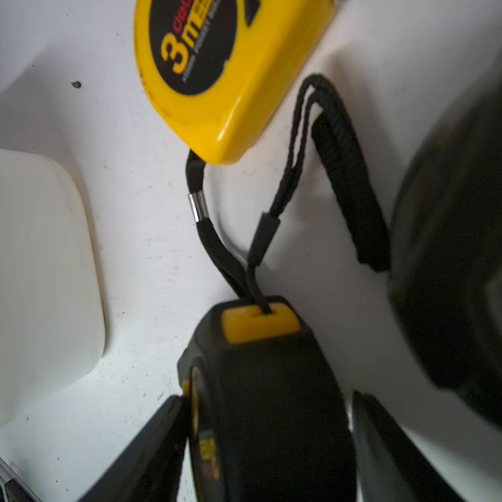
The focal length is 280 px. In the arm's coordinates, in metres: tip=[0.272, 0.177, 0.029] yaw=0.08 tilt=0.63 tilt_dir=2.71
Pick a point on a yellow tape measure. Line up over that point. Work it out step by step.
Yellow tape measure: at (222, 53)
Spot straight below the gripper: (270, 408)
Offset right in the picture ≈ -0.014 m
Offset up in the picture ≈ 0.103 m
Picture right, in the arm's axes = (cos(yaw), sin(yaw)) = (cos(0.08), sin(0.08)) = (0.997, 0.080)
Picture up, in the arm's axes = (-sin(yaw), cos(yaw)) = (-0.080, 0.997)
Move = offset right × picture right + offset up × picture up = -0.014 × (0.997, 0.080) + 0.103 × (-0.080, 0.997) = (-0.022, 0.102) m
Target = tip + move = (0.272, 0.177) + (-0.022, 0.102) = (0.250, 0.279) m
Distance to move = √((-0.022)² + 0.102²) = 0.104 m
Lined up before the move (within 0.02 m)? 0.104 ≥ 0.02, so no
